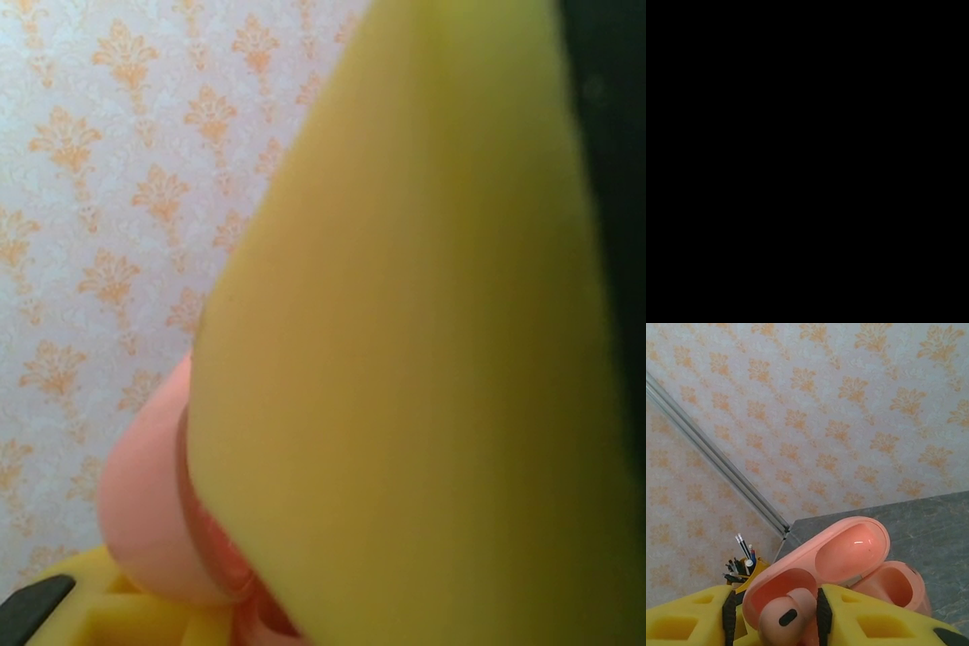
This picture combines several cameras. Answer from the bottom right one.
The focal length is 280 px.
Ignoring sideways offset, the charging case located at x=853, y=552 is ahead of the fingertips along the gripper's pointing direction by 0.7 in.
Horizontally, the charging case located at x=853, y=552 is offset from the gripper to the right.
